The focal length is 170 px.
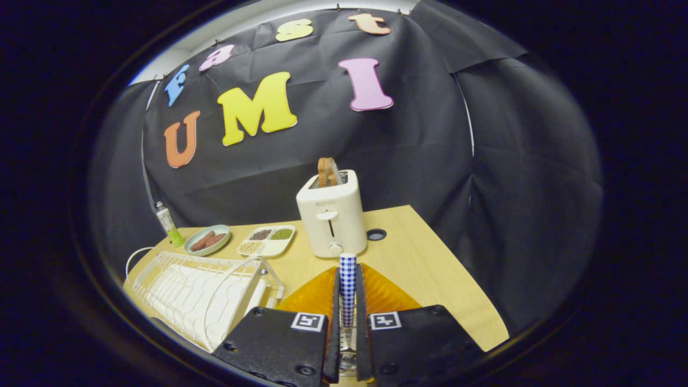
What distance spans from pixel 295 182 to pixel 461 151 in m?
0.71

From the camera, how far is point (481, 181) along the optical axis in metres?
0.57

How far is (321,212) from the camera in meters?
0.31

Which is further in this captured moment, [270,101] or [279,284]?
[270,101]

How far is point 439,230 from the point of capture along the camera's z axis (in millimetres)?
733

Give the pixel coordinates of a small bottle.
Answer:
(170, 224)

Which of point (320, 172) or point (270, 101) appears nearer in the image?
point (320, 172)

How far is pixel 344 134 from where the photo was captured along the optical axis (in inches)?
23.21

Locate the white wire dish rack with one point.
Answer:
(199, 292)

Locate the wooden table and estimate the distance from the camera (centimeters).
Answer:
[430, 258], 30.7 centimeters

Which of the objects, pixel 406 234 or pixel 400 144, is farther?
pixel 400 144

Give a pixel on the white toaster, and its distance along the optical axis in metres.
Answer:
[331, 214], 0.306 metres

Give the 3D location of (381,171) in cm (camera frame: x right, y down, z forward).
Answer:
(12.3, -11.4, 64.1)

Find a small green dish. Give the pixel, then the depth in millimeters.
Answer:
(207, 240), 441 millimeters

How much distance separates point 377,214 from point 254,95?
726mm

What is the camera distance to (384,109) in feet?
1.85

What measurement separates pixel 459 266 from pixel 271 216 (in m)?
0.68

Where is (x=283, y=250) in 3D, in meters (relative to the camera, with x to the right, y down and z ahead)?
(-0.164, 0.151, 0.395)

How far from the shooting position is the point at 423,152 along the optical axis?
2.036ft

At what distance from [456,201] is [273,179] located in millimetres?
792

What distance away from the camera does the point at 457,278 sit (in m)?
0.23

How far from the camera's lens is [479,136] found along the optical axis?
51.3cm

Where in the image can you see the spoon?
(347, 285)
